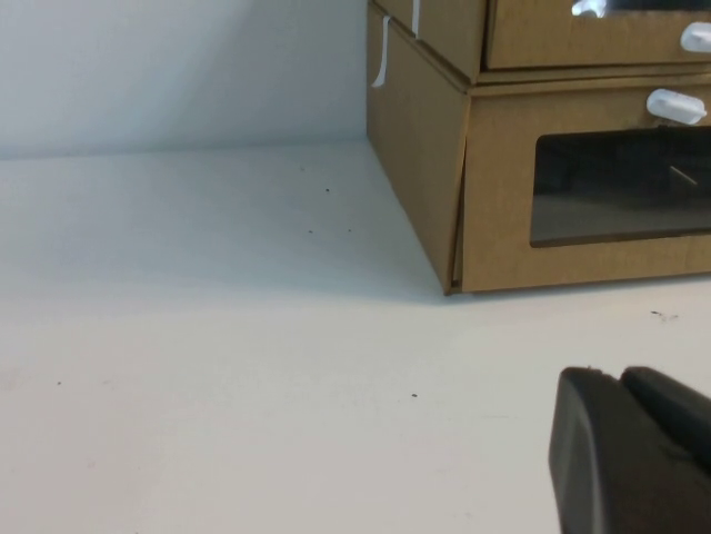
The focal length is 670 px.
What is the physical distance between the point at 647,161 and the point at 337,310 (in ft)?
0.704

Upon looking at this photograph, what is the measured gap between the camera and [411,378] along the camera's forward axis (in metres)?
0.363

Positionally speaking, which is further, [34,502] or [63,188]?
[63,188]

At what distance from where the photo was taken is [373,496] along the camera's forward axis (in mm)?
298

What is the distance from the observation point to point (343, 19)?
0.596 m

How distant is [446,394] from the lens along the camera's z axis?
35.2cm

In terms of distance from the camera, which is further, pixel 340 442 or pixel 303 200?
pixel 303 200

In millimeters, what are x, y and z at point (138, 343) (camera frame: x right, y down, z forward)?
(-121, 39, 390)

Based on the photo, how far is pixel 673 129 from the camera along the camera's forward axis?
16.13 inches

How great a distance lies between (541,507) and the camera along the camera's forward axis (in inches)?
11.54

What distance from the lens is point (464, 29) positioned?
0.352 meters

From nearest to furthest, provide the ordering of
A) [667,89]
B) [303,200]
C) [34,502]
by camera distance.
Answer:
[34,502], [667,89], [303,200]

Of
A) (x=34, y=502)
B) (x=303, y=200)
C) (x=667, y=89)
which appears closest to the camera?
(x=34, y=502)

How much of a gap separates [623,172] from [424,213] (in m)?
0.126

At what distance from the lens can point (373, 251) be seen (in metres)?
0.479

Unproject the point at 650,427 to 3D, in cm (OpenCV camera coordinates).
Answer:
(4.1, 2.1, 9.3)

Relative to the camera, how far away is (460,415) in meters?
0.339

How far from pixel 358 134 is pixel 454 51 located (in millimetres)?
288

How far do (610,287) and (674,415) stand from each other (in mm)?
362

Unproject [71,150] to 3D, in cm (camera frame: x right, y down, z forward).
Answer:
(-25.3, -11.4, 62.0)

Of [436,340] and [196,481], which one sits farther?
[436,340]

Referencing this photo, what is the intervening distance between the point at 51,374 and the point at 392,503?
199 mm

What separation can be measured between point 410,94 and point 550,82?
136mm
